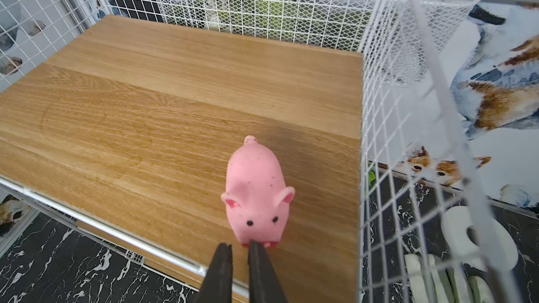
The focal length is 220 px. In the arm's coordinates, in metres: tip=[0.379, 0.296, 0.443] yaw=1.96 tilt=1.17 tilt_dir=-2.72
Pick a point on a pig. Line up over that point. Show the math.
Pig: pixel (256, 193)
Going straight down, the gripper lands at: (242, 253)
Gap right in the picture: about 0.006 m
Gap up in the picture: about 0.018 m
Picture right, in the arm's axes = (cos(yaw), sin(yaw)) = (cos(1.96), sin(1.96)) = (-0.379, 0.925)
Picture up, in the arm's axes = (-sin(yaw), cos(yaw)) = (-0.925, -0.379)
Move = gap right * picture right + gap up * picture up = 0.006 * (-0.379, 0.925) + 0.018 * (-0.925, -0.379) = (-0.019, -0.001) m
Goal = tip + move = (0.379, 0.296) + (-0.019, -0.001) = (0.360, 0.295) m
Length of the move = sqrt((-0.019)^2 + (-0.001)^2) = 0.019 m
Lined up before the move (within 0.02 m)? 0.019 < 0.02, so yes
